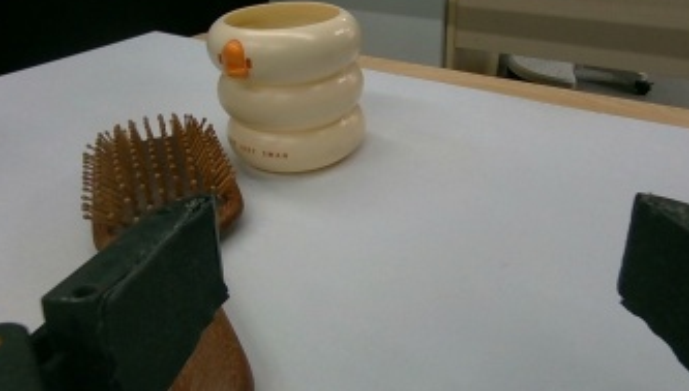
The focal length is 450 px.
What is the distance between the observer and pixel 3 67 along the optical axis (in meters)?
0.917

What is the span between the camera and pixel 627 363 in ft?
0.587

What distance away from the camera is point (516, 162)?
31.4cm

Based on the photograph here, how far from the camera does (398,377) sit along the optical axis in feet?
0.606

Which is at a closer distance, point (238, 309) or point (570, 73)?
point (238, 309)

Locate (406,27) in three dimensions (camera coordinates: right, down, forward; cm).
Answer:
(21.7, -58.1, 153.0)

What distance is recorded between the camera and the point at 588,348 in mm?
186

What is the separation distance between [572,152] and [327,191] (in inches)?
7.21

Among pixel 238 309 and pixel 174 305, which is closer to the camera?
pixel 174 305

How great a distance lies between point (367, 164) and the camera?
1.071 ft

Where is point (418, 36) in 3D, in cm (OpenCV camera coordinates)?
(25.9, -55.1, 152.4)

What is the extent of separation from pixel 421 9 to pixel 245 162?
1.319m

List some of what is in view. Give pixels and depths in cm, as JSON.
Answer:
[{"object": "brush", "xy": [156, 172], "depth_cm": 26.7}]

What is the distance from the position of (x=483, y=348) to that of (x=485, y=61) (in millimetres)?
1798

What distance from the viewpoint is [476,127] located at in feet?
1.189

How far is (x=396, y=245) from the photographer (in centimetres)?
25.2

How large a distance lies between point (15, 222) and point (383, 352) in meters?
0.249

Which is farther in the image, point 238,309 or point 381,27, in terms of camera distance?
point 381,27
